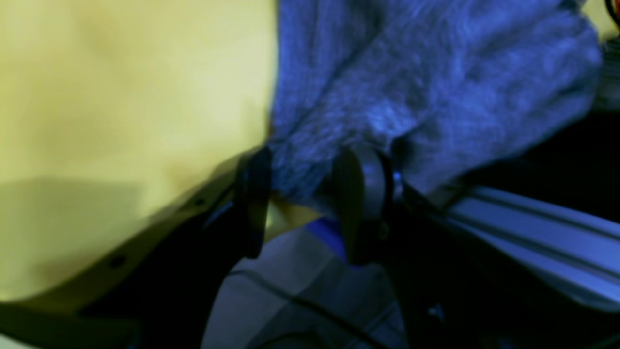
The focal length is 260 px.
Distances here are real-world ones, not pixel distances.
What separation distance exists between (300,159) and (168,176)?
0.051m

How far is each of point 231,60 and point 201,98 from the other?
0.059 feet

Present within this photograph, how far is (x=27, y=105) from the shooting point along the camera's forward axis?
0.240ft

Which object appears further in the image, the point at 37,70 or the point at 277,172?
the point at 277,172

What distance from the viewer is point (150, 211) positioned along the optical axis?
9.9cm

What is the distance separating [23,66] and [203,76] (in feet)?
0.154

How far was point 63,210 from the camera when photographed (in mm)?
86

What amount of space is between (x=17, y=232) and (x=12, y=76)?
48mm

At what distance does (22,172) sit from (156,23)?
0.199 ft

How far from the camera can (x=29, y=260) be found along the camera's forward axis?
3.36 inches

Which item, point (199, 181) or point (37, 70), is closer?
point (37, 70)

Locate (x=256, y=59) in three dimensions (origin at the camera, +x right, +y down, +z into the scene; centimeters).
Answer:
(-2.3, -4.6, 10.3)

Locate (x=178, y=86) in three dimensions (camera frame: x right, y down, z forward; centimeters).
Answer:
(-4.8, -3.2, 9.2)

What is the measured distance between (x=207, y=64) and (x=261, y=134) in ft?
0.104

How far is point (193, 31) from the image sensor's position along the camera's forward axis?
8.9 centimetres

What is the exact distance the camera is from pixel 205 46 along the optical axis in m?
0.093

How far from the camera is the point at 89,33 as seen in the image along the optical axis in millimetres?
76

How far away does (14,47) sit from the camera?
0.224 feet

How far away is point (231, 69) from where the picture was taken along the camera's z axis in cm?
9.9

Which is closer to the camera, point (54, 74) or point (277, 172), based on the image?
point (54, 74)

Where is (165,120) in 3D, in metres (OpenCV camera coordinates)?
(-0.053, -0.020, 0.093)
